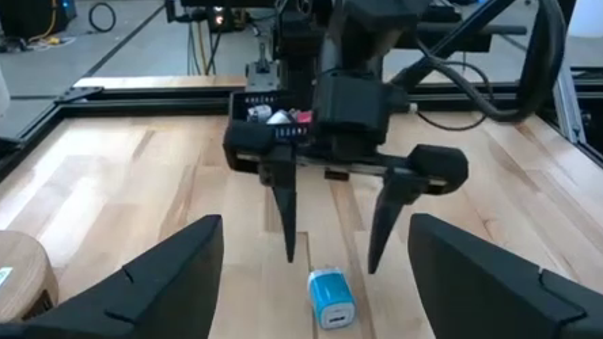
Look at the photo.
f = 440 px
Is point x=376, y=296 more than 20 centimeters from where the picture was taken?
yep
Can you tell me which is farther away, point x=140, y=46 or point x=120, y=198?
point x=140, y=46
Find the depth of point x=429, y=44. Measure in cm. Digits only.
89.3
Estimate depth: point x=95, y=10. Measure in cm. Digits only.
459.1
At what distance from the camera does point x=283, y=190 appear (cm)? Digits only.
33.3
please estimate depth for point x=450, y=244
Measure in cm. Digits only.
8.8
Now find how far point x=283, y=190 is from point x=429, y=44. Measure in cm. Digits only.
67.9
